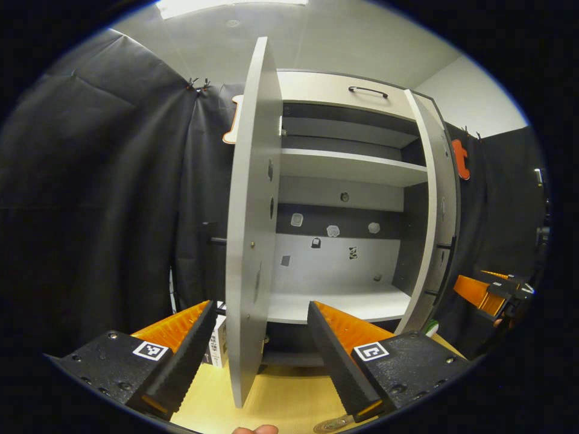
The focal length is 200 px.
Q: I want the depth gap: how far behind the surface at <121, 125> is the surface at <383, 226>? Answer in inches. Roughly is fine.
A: Roughly 14 inches
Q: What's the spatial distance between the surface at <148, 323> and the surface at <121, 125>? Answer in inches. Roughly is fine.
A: Roughly 30 inches
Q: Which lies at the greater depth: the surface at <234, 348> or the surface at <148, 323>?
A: The surface at <148, 323>
